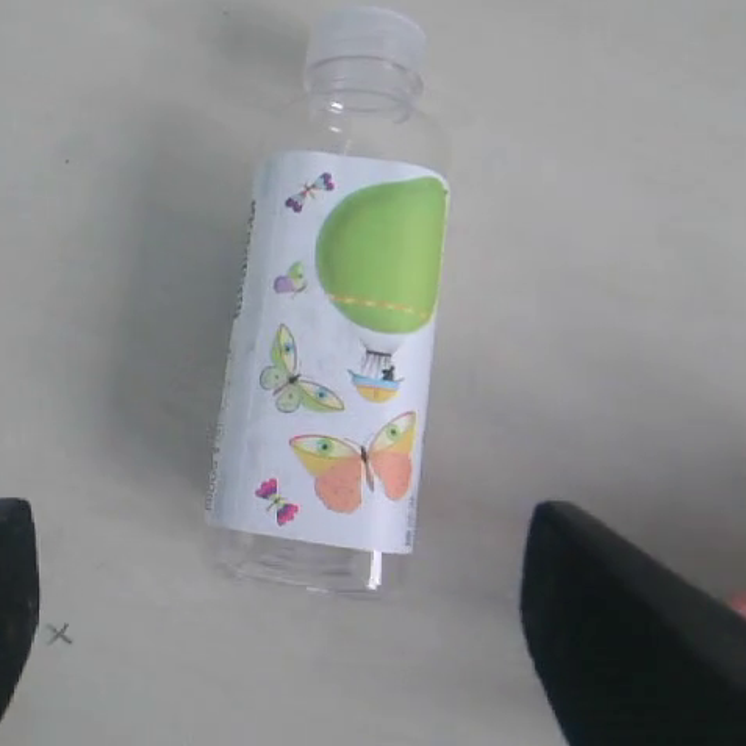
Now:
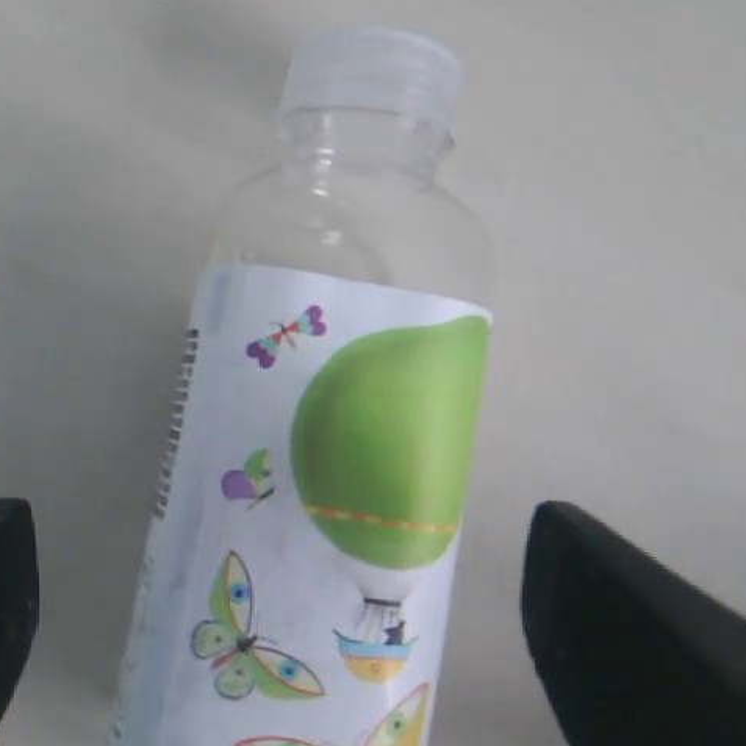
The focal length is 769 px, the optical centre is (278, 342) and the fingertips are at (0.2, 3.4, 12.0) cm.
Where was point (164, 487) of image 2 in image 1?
[239, 299]
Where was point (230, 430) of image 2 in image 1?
[277, 252]
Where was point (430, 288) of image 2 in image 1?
[403, 159]
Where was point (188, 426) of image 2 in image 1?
[251, 255]
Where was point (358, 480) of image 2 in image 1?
[359, 277]
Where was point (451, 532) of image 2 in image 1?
[424, 318]
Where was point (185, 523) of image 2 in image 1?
[252, 312]
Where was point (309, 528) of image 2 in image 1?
[329, 308]
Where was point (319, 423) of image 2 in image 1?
[332, 243]
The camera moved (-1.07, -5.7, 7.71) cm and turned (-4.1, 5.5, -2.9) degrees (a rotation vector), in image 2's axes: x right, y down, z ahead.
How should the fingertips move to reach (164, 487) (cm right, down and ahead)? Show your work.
In image 1: (239, 299)
Lens distortion: small
With the camera's turn undone = (239, 299) rotated by (4.1, -5.5, 2.9) degrees = (168, 239)
Disparity in y = 239 - 487 = -248 px
Pixels from centre = 239 - 342 = -103 px
Depth = (focal length * move down - pixels from centre * move ahead) / disparity = (769 * (-5.7) - (-103) * 7.71) / (-248) = (-4383.3 - (-794.13)) / (-248) = -3589.17 / (-248) = 14.5 cm
Right of the camera = (x - centre x) * depth / focal length = (164 - 278) * 14.5 / 769 = -2.1 cm
Down from the camera = (y - centre y) * depth / focal length = (487 - 342) * 14.5 / 769 = 2.7 cm
From the fingertips = (right, down, depth) - fingertips = (-2.1, 2.7, 14.5) - (0.2, 3.4, 12.0) = (-2.3, -0.7, 2.5) cm
Between the fingers? no
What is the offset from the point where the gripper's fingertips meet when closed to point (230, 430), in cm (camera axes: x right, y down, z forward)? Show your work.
In image 1: (277, 252)
Lens distortion: small
With the camera's turn undone = (277, 252) rotated by (4.1, -5.5, 2.9) degrees = (209, 193)
Disparity in y = 193 - 430 = -237 px
Pixels from centre = 193 - 342 = -149 px
Depth = (focal length * move down - pixels from centre * move ahead) / disparity = (769 * (-5.7) - (-149) * 7.71) / (-237) = (-4383.3 - (-1148.79)) / (-237) = -3234.51 / (-237) = 13.6 cm
Right of the camera = (x - centre x) * depth / focal length = (230 - 278) * 13.6 / 769 = -0.8 cm
Down from the camera = (y - centre y) * depth / focal length = (430 - 342) * 13.6 / 769 = 1.6 cm
From the fingertips = (right, down, depth) - fingertips = (-0.8, 1.6, 13.6) - (0.2, 3.4, 12.0) = (-1.0, -1.8, 1.6) cm
Between the fingers? no
